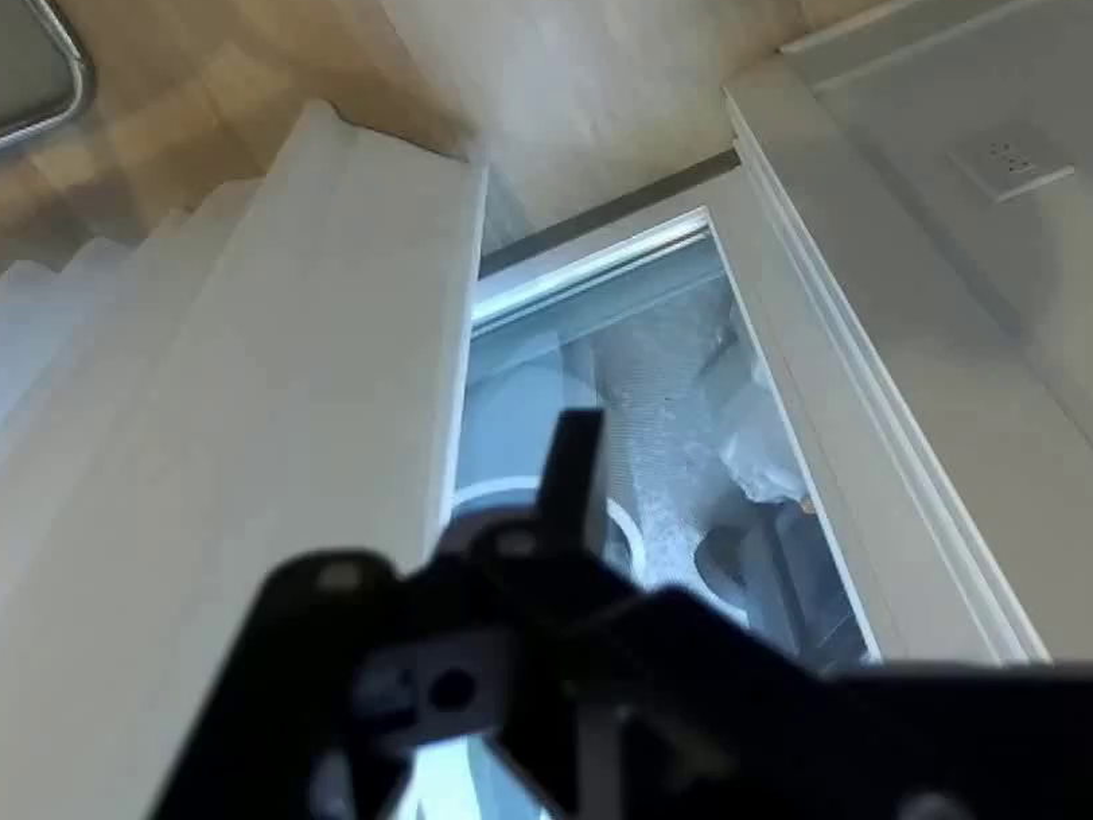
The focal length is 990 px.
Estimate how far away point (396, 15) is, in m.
1.15
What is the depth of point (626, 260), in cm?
124.0
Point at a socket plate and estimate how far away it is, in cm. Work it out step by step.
Position in the image: (1011, 163)
Opposite edges: (968, 175), (1051, 142)
Span in pixels = sqrt((1051 - 968)^2 + (175 - 142)^2) = 89 px
Actual span: about 7.5 cm
Distance from the camera = focal length * actual span / span in pixels = 990 * 7.5 / 89 = 83.4 cm
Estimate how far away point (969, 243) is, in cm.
78.3
